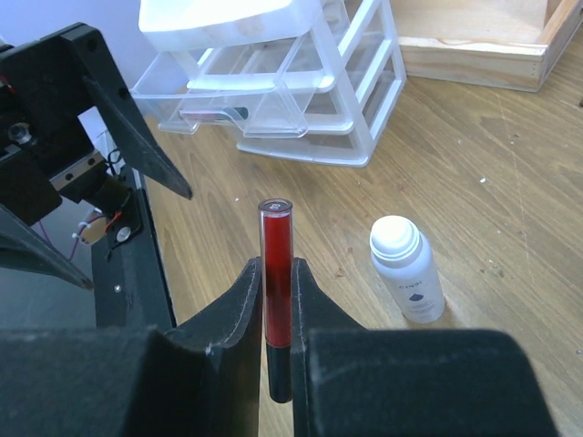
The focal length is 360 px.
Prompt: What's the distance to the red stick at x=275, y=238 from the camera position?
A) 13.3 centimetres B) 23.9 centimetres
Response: A)

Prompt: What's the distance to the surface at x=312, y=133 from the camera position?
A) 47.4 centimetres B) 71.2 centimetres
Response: A)

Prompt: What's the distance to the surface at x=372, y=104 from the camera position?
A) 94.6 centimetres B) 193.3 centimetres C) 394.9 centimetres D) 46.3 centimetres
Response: D)

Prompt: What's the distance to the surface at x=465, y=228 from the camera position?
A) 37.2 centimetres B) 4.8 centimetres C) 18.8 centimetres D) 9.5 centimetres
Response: A)

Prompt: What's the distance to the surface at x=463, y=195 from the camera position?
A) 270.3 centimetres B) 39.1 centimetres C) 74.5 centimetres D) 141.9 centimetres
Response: B)

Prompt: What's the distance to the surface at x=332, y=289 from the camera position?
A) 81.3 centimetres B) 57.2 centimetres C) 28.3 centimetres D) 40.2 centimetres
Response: D)

